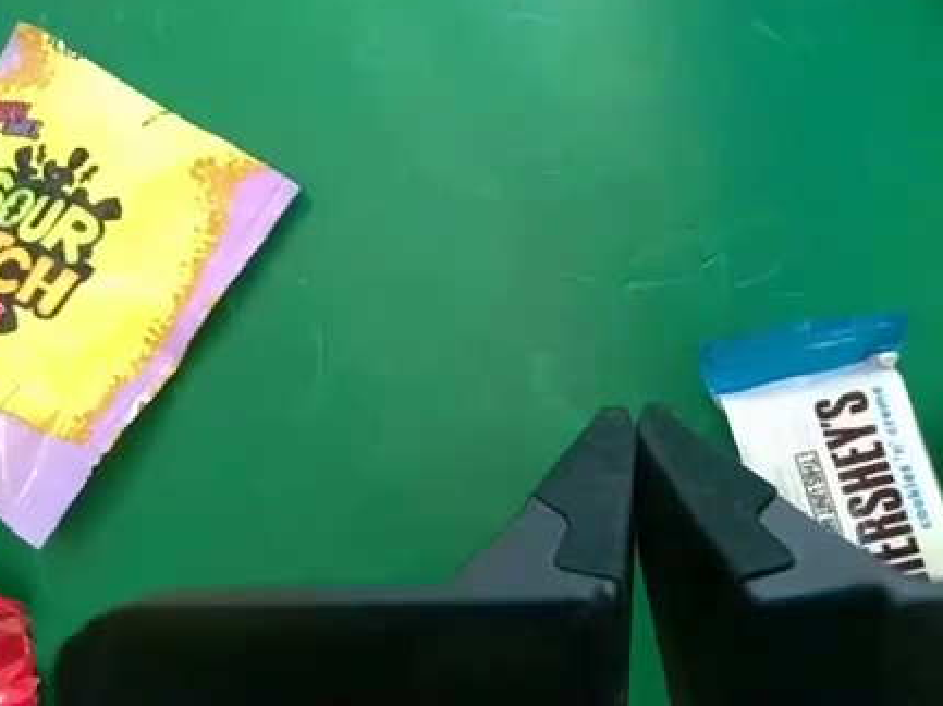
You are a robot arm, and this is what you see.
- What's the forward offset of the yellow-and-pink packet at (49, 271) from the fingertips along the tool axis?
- 0.044 m
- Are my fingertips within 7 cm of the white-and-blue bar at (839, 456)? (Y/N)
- Y
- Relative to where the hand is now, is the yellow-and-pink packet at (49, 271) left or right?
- left
